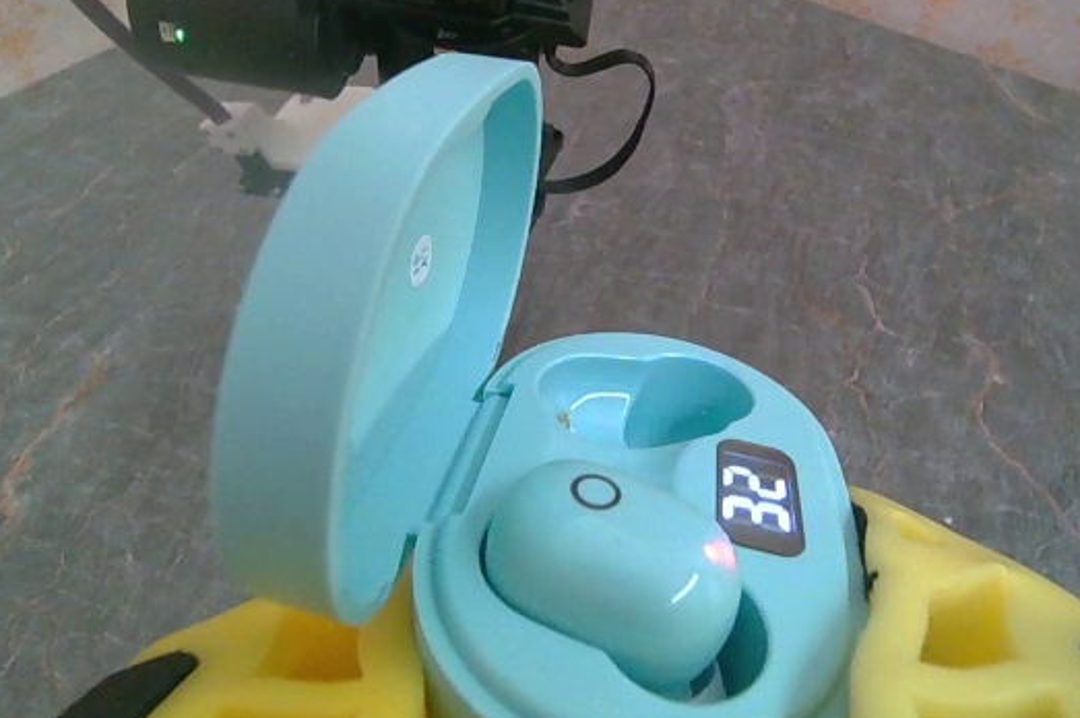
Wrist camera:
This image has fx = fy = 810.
depth of the seated earbud near (597, 556)
Give it in inches.

The seated earbud near (597, 556) sits about 2.4 inches away.

What's the depth to the blue charging case near (376, 432), in inches?

About 3.0 inches from the camera.

How much jaw opening does the seated earbud near (597, 556) require, in inches?

Somewhere near 0.5 inches.

Give the 3D distance separating the blue charging case near (376, 432) and the seated earbud near (597, 556). Give it in inches.

roughly 1.1 inches

Report the longest visible dimension of the seated earbud near (597, 556). Give it in inches.

Probably 0.8 inches.

